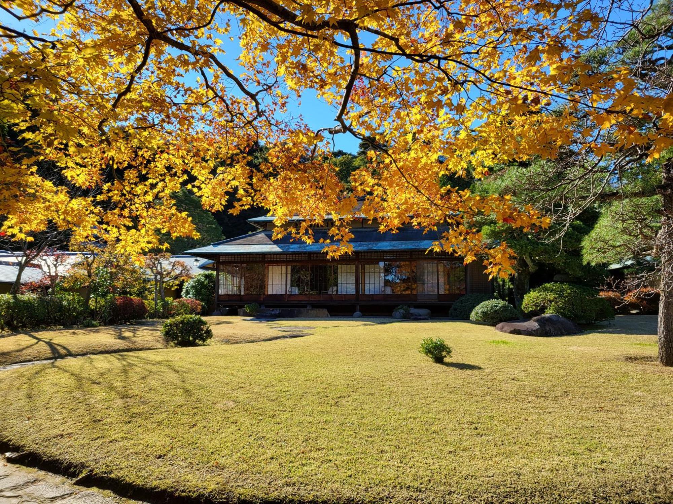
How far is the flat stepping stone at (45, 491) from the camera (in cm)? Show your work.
Endpoints: (26, 488), (74, 493)
True size ≈ 34.1 cm
Size in pixels = sqrt((74 - 26)^2 + (493 - 488)^2) = 48 px
Focal length ≈ 380 px
Distance = focal length * true size / size in pixels = 380 * 34.1 / 48 = 270.0 cm
